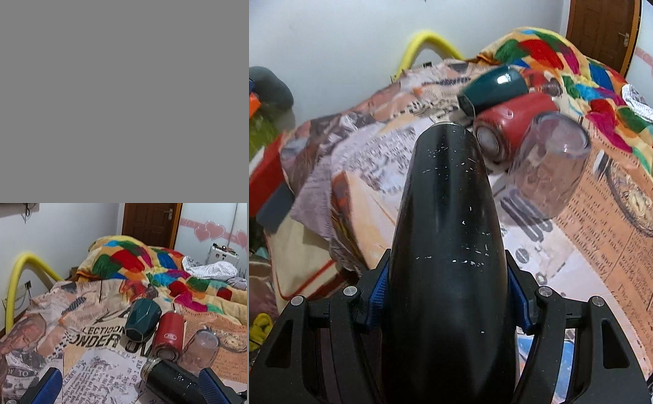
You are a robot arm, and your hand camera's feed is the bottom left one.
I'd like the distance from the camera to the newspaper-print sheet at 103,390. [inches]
9.9in
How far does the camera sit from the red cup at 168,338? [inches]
11.5in
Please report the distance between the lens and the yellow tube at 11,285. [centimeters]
95.9cm
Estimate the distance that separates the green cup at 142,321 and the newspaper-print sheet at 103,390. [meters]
0.158m
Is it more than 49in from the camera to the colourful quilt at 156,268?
no
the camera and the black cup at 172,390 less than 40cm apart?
yes
